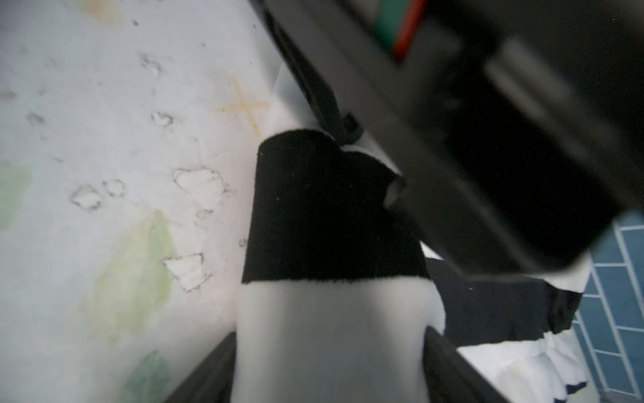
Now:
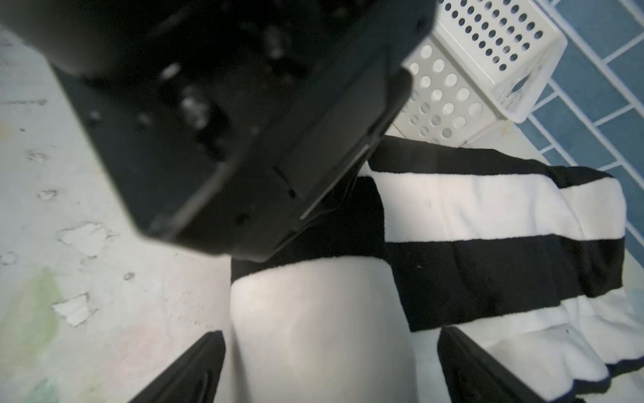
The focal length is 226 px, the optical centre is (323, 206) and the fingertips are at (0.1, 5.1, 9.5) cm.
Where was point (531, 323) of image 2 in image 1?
[534, 349]
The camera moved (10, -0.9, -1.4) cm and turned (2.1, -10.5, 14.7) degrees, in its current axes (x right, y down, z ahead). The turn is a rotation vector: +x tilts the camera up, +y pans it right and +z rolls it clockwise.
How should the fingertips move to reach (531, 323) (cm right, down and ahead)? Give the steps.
In image 1: (534, 349)
Lens distortion: small
Corrected for the turn = (534, 349) rotated by (-2.1, 10.5, -14.7) degrees = (679, 318)
Parallax in x = 679 - 531 = 148 px
Pixels from centre = 679 - 323 = 356 px
Depth = (focal length × move right - pixels from centre × move ahead) / parallax = (226 × 10 - 356 × (-1.4)) / 148 = (2260 - (-498.4)) / 148 = 2758.4 / 148 = 18.6 cm
Right of the camera ≈ 17.2 cm
Down from the camera ≈ 8.9 cm
Offset = (right, down, depth) - fingertips = (17.2, 8.9, 18.6) - (0.1, 5.1, 9.5) = (17.1, 3.8, 9.1) cm
Would closing now pinch that exact spot? no
